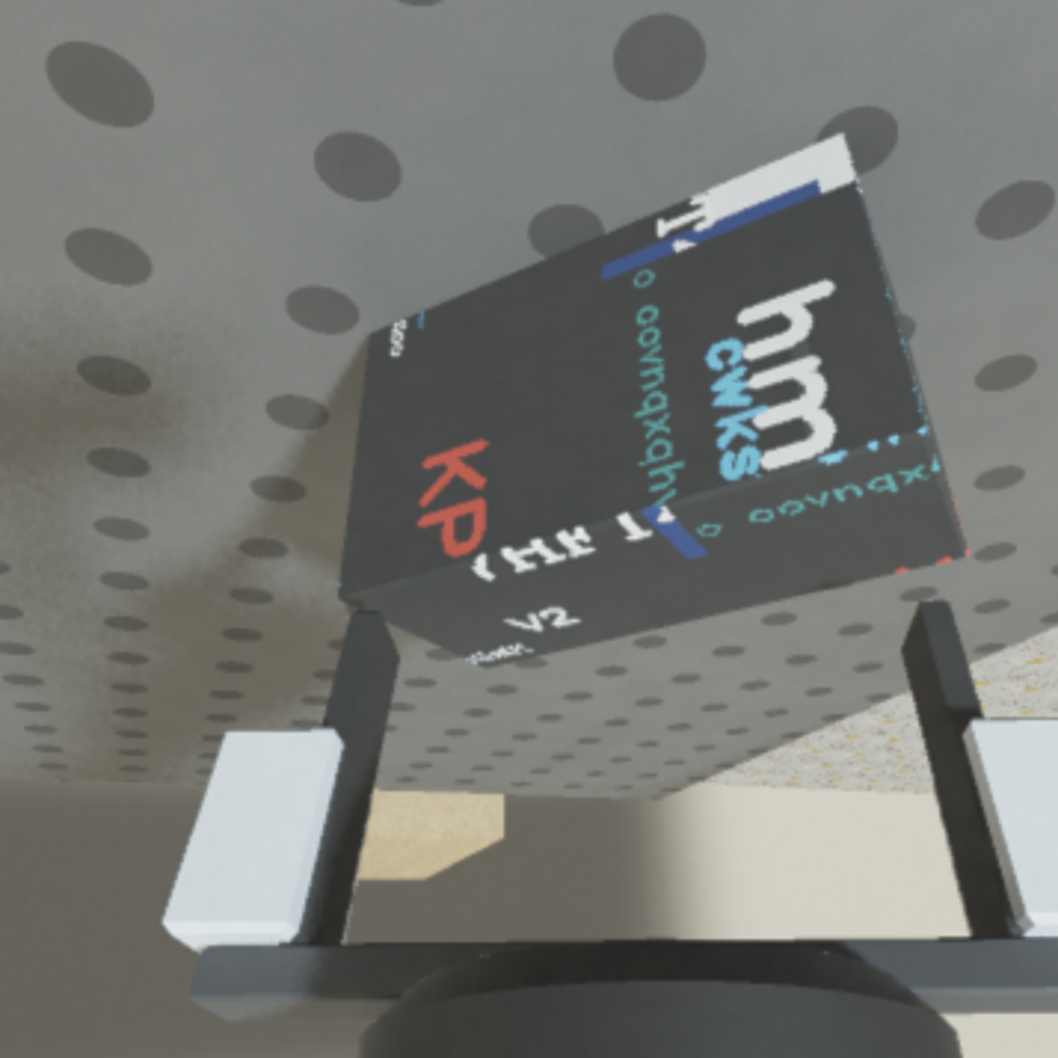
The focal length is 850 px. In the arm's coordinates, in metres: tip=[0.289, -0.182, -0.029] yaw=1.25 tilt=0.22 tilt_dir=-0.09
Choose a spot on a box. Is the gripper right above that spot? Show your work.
Box: at (650, 428)
Where the gripper would land: (645, 576)
Error right in the picture ≈ 0.002 m
Error up in the picture ≈ 0.023 m
Picture right, in the arm's axes = (cos(yaw), sin(yaw)) = (cos(1.25), sin(1.25)) = (0.315, 0.949)
Picture up, in the arm's axes = (-sin(yaw), cos(yaw)) = (-0.949, 0.315)
Move = error right × picture right + error up × picture up = 0.002 × (0.315, 0.949) + 0.023 × (-0.949, 0.315) = (-0.021, 0.009) m
Goal = tip + move = (0.289, -0.182) + (-0.021, 0.009) = (0.268, -0.173) m
Length of the move = √((-0.021)² + 0.009²) = 0.023 m
Lined up (within 0.02 m)? 0.023 ≥ 0.02, so no
